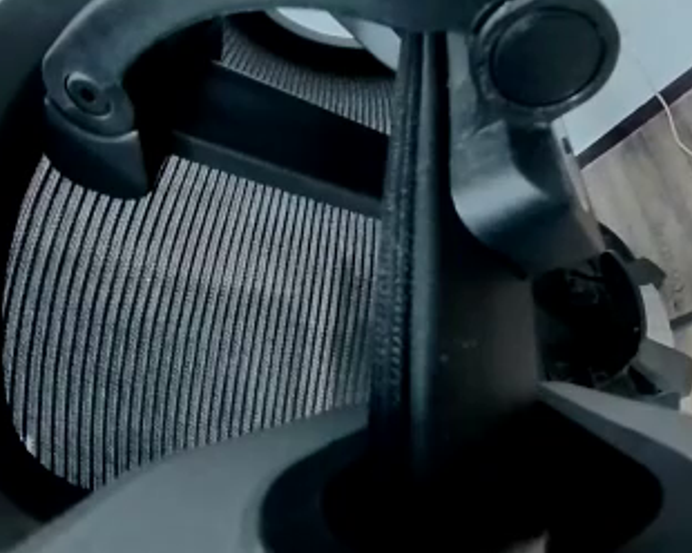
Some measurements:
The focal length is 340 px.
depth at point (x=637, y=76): 62.4 centimeters.
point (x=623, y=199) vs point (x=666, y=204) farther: Point (x=623, y=199).
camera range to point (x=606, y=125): 83.2 centimeters.
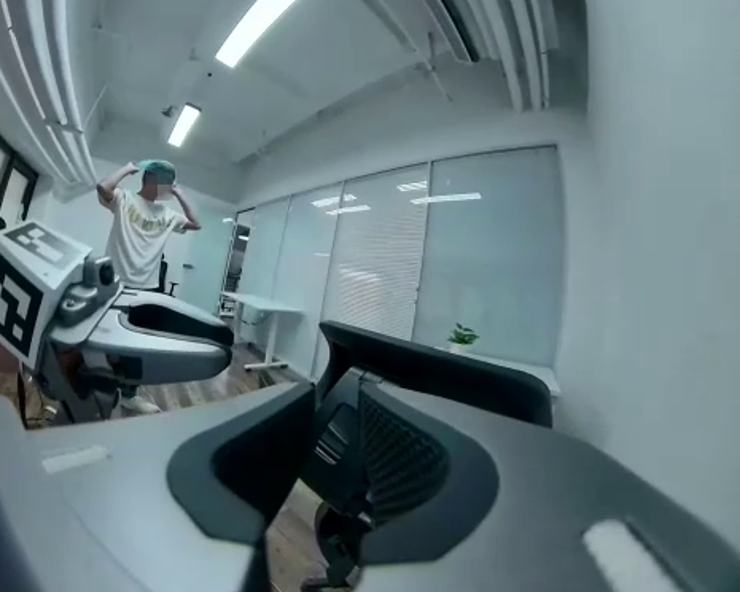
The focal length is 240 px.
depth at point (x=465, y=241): 204.3 centimeters.
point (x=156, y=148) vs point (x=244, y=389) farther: Point (x=156, y=148).
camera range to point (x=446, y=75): 211.5 centimeters.
